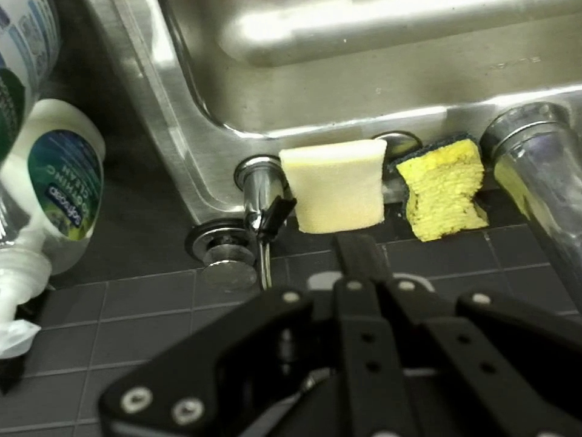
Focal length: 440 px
1. For this image, is the camera closer to pixel <194, 383> or not, when compared with the large main faucet at <571, 182>? Yes or no?
yes
2. I want the one farther from the camera, pixel <345, 284> or the pump bottle at <63, 182>.
the pump bottle at <63, 182>
3. How far into the scene is pixel <56, 123>, counting from the camera (cm)?
approx. 27.9 centimetres
4. Estimate how far from the lens pixel <369, 340> is. Give it in cm.
approx. 9.5 centimetres
5. What is the depth value of pixel <110, 77> (cm)?
approx. 28.8 centimetres
6. Compare pixel <431, 238> with pixel <445, 413>: which one is closer to the camera?
pixel <445, 413>
7. What distance separates the pump bottle at <63, 182> from pixel <445, 413> (cm)?
approx. 25.6 centimetres
